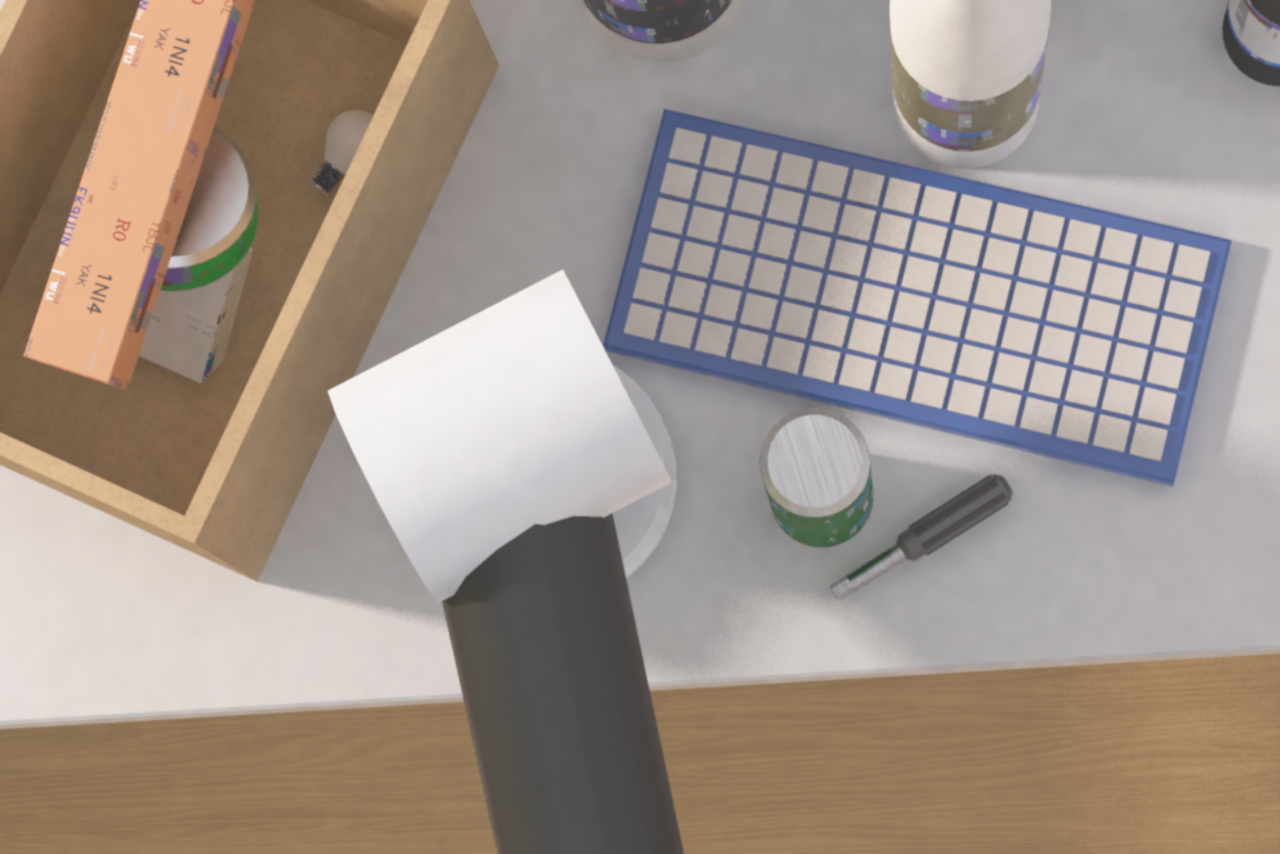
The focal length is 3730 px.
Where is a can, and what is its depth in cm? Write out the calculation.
Pixel: (817, 477)
Edges: (765, 488), (870, 467)
Size in the image = √((870 - 765)² + (488 - 467)²) = 107 px
Real size ≈ 5.1 cm
Depth = focal length · real size / size in the image = 3730 · 5.1 / 107 = 177.8 cm
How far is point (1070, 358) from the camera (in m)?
1.909
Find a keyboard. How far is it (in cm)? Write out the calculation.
Pixel: (918, 296)
Edges: (633, 227), (1202, 363)
Size in the image = √((1202 - 633)² + (363 - 227)²) = 585 px
Real size ≈ 30.0 cm
Depth = focal length · real size / size in the image = 3730 · 30.0 / 585 = 191.3 cm
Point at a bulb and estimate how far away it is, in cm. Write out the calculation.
Pixel: (341, 148)
Edges: (319, 189), (356, 110)
Size in the image = √((356 - 319)² + (189 - 110)²) = 87 px
Real size ≈ 4.6 cm
Depth = focal length · real size / size in the image = 3730 · 4.6 / 87 = 197.2 cm
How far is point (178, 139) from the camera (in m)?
1.817
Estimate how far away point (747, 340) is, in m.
1.920
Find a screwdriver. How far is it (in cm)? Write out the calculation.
Pixel: (932, 531)
Edges: (834, 593), (1007, 484)
Size in the image = √((1007 - 834)² + (593 - 484)²) = 204 px
Real size ≈ 10.4 cm
Depth = focal length · real size / size in the image = 3730 · 10.4 / 204 = 190.2 cm
